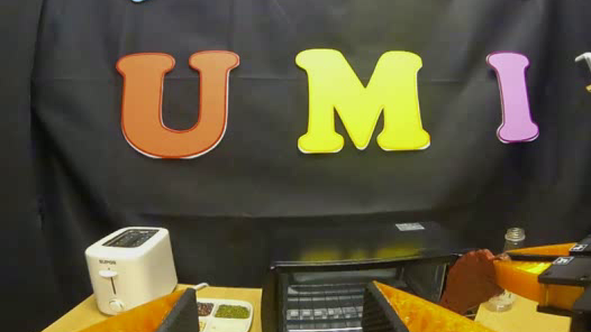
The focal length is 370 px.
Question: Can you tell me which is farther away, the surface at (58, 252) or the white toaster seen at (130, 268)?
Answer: surface at (58, 252)

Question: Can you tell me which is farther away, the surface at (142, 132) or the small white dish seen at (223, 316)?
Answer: surface at (142, 132)

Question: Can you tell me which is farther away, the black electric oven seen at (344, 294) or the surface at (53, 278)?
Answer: surface at (53, 278)

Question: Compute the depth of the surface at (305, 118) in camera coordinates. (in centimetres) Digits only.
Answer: 81.5

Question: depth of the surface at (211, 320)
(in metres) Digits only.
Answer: 0.566

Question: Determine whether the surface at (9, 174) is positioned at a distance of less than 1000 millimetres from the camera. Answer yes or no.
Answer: yes

